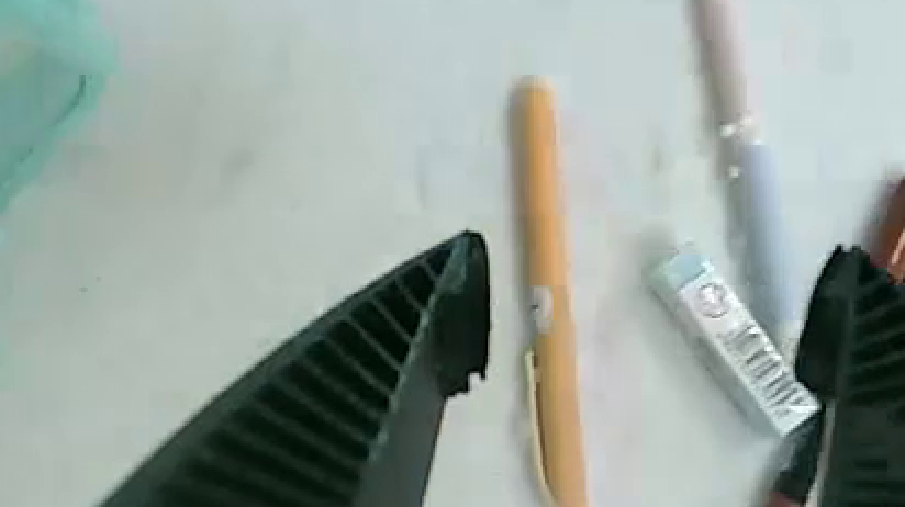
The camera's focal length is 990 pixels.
**Question:** Sweeping across the picture rightward, which of the brown pen at pixel (903, 227) or the orange pen at pixel (548, 299) gets touched last?
**Answer:** the brown pen

**Question:** If the orange pen at pixel (548, 299) were stacked directly on top of the brown pen at pixel (903, 227), which way would the orange pen at pixel (548, 299) have to shift sideways in the image: left or right?
**Answer:** right

**Question:** Suppose the picture is shown in a mirror. Does the pale pen at pixel (734, 134) then appear on the right?
**Answer:** no

**Question:** Working up from the photo's lower edge, would the orange pen at pixel (548, 299) be met sooner than the pale pen at pixel (734, 134)?
**Answer:** yes

